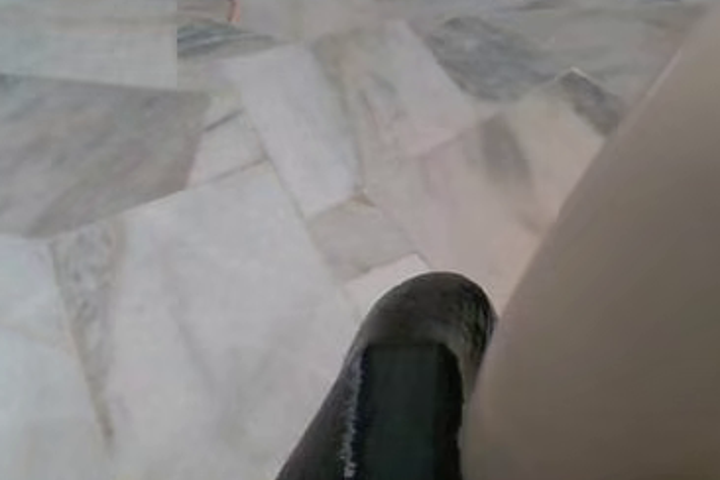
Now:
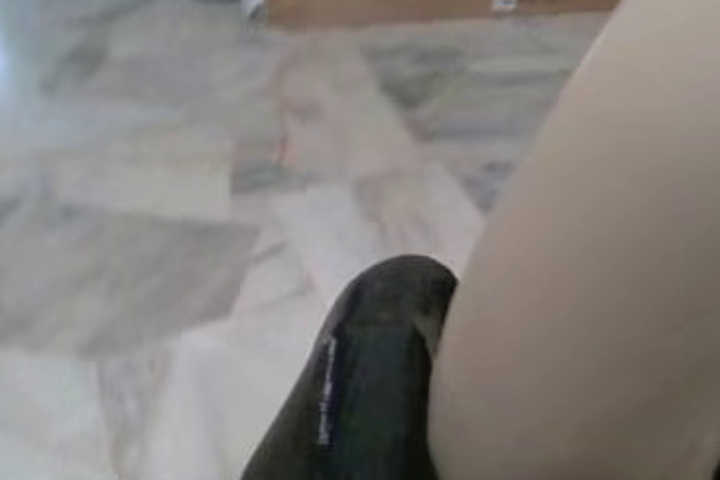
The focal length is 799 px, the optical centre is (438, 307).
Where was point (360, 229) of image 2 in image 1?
[320, 94]
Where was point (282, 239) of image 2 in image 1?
[235, 106]
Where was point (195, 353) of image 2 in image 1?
[153, 228]
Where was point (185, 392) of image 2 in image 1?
[145, 268]
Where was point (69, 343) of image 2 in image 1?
[18, 221]
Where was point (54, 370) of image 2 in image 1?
[4, 251]
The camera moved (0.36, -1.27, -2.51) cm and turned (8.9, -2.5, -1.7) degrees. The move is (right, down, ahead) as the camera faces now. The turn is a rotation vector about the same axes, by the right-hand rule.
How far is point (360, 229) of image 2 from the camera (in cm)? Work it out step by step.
Match in image 1: (320, 94)
Lens distortion: small
Without the rotation = (320, 94) rotated by (-8.9, 2.5, 1.7) degrees = (363, 221)
Shift in y = 221 - 229 = -8 px, too small to triangulate
Depth ≈ 124.6 cm
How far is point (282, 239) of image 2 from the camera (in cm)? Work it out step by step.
Match in image 1: (235, 106)
Lens distortion: small
Without the rotation = (235, 106) rotated by (-8.9, 2.5, 1.7) degrees = (281, 230)
Shift in y = 230 - 239 = -9 px, too small to triangulate
Depth ≈ 122.7 cm
